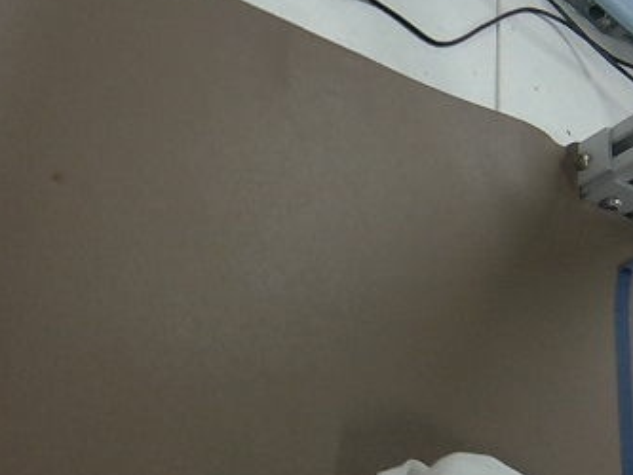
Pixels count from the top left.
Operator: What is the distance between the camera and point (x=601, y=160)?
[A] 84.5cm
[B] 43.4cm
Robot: [B] 43.4cm
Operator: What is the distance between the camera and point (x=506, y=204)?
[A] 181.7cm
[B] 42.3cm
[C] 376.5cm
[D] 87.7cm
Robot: [B] 42.3cm
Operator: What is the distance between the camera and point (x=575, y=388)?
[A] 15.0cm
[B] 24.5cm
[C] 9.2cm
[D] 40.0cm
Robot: [D] 40.0cm
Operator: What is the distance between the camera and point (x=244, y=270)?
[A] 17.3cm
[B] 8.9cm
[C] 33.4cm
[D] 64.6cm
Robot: [C] 33.4cm
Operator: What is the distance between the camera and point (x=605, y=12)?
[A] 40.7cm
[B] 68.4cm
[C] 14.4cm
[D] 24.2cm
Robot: [B] 68.4cm
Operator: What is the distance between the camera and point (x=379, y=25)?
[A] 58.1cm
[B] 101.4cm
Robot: [A] 58.1cm
